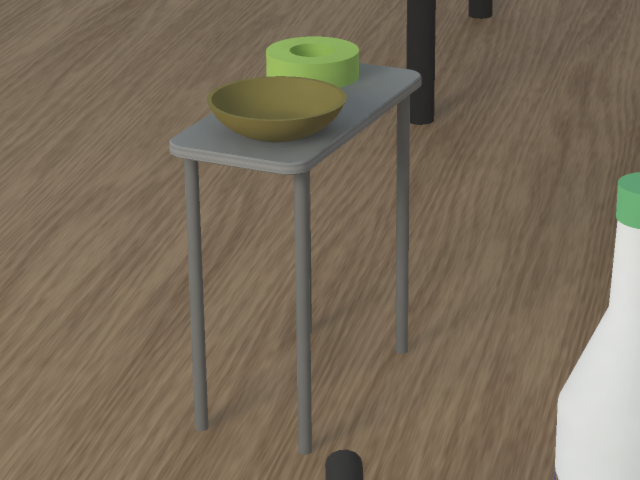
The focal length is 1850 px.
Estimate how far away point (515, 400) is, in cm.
129.7
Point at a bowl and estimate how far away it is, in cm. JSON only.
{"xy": [276, 105], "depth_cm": 121.3}
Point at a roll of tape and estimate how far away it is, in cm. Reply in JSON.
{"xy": [314, 59], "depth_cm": 126.6}
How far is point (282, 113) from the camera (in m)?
1.208
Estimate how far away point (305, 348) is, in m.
1.200
